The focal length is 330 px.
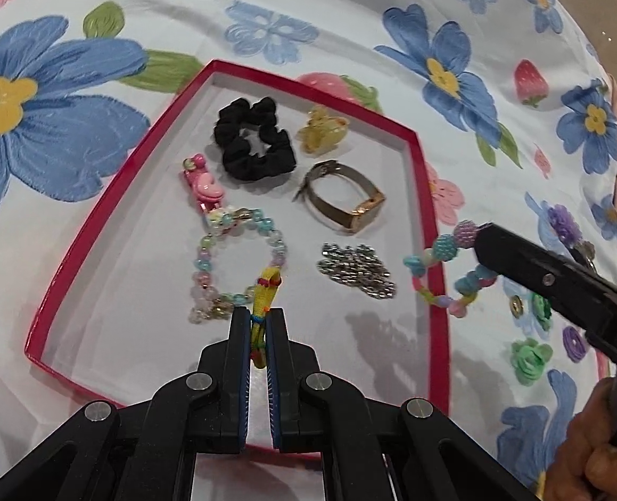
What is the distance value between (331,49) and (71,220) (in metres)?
0.349

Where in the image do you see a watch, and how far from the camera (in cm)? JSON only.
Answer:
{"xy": [342, 197], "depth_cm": 25.3}

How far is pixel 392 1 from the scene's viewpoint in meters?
0.398

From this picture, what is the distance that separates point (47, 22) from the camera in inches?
7.76

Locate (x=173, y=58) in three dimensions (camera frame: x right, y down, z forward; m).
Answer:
(-0.123, -0.184, 0.255)

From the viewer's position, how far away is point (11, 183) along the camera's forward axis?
136 mm

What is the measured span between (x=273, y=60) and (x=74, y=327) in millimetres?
328

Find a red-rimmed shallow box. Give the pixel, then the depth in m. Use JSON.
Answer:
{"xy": [100, 225], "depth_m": 0.153}

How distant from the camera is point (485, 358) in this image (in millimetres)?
224

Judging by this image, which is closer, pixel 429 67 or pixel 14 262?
pixel 14 262

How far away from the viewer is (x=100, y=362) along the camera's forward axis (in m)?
0.129

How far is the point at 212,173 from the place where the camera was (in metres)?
0.214

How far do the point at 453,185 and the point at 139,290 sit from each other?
0.316m

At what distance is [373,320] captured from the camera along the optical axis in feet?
0.667

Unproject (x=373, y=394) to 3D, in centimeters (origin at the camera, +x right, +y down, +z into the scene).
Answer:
(4.1, 8.4, 17.8)

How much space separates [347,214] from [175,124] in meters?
0.142

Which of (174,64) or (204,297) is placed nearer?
(204,297)

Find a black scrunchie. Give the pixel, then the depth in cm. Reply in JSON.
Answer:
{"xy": [254, 144], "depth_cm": 23.6}

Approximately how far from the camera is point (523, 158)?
516 millimetres

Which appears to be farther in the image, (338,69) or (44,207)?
(338,69)

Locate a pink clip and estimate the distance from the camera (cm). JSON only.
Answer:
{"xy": [203, 187], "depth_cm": 19.8}

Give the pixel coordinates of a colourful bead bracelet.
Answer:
(449, 270)

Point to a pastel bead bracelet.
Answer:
(237, 256)
